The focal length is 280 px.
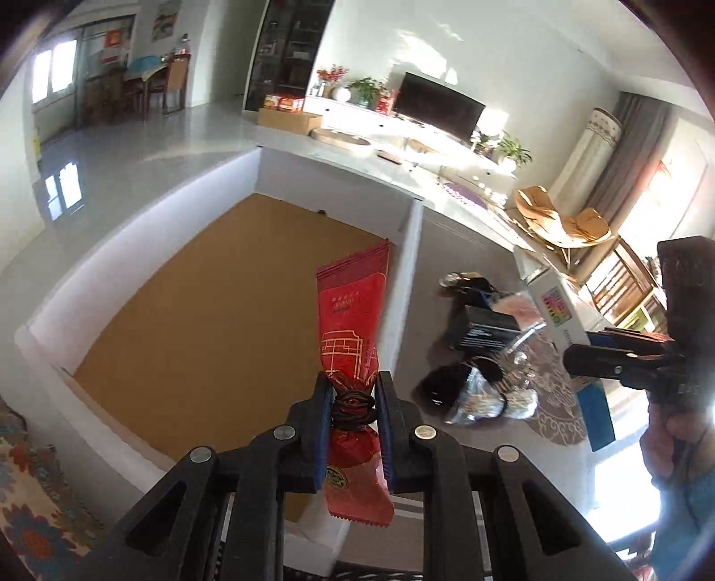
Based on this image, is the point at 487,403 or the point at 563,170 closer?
the point at 487,403

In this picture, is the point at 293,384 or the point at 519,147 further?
the point at 519,147

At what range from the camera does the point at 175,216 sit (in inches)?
11.57

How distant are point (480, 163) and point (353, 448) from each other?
302.8 centimetres

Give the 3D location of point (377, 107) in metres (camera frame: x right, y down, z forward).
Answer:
(0.284, -2.091, 2.267)

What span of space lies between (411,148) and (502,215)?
3.679 feet

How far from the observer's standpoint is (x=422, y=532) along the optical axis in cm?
20.2

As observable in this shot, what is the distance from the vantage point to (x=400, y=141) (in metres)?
2.409

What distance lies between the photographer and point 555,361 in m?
0.415

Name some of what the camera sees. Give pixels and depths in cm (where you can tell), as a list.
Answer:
- red foil packet (352, 322): 12.4 cm
- patterned rug (26, 505)
- black odor-bar box (484, 332): 33.2 cm
- brown floor (223, 322): 29.2 cm
- black cloth (440, 384): 29.0 cm

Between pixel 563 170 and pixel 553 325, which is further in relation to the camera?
pixel 563 170

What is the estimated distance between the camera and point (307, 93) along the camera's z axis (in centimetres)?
226.7

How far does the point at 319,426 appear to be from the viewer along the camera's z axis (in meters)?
0.084

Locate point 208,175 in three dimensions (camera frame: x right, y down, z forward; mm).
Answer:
(-202, -191, 321)

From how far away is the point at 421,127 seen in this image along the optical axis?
7.580ft

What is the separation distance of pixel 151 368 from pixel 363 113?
295.2cm

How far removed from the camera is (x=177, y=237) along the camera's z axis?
316 mm

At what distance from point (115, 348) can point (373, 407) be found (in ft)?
0.976
